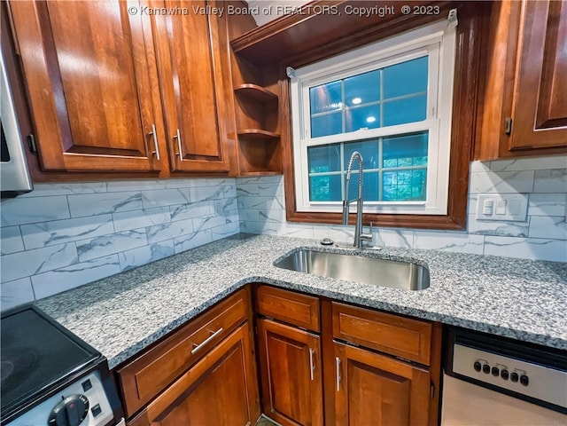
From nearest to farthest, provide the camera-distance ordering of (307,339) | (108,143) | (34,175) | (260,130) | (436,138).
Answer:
(34,175)
(108,143)
(307,339)
(436,138)
(260,130)

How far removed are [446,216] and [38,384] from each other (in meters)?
1.58

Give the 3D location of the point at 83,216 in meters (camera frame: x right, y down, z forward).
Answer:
(-0.89, 0.01, 1.03)

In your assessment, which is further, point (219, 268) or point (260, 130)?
point (260, 130)

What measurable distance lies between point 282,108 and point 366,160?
0.64 metres

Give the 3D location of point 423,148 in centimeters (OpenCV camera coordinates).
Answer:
(75, -34, 125)

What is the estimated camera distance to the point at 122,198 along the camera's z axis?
3.83ft

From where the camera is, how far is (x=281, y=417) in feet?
3.87

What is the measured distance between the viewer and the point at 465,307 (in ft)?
2.36

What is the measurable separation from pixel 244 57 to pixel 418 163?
47.0 inches

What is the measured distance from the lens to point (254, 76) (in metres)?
1.51

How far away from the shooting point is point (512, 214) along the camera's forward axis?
105 centimetres

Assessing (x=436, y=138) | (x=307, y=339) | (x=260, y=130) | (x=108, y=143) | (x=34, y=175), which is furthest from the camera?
(x=260, y=130)

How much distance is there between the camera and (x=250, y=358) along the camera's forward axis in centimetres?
112

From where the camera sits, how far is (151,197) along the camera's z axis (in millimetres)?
1292

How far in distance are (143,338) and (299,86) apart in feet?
5.01

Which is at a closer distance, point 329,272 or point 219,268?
point 219,268

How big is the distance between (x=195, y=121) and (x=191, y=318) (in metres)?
0.87

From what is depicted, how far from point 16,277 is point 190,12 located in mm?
1316

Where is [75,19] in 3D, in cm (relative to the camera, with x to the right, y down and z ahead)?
(-66, -62, 74)

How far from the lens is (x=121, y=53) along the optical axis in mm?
854

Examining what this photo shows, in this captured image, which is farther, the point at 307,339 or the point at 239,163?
the point at 239,163

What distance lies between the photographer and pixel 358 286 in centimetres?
90
